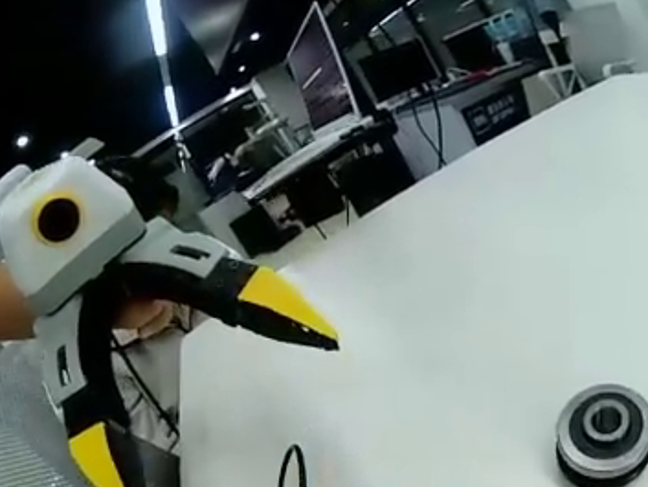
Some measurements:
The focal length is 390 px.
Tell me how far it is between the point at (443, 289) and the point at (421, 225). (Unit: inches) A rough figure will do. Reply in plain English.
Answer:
6 inches or so.
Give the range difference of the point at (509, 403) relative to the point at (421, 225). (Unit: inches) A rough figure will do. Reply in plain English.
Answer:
Just about -11 inches.
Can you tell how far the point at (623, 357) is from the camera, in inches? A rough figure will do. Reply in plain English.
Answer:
Estimated at 6 inches.
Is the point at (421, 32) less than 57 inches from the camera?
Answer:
no
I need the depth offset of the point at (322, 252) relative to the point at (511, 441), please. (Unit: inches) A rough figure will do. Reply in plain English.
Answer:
Close to 15 inches.
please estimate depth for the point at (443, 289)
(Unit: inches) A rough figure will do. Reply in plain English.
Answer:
Depth: 11 inches.
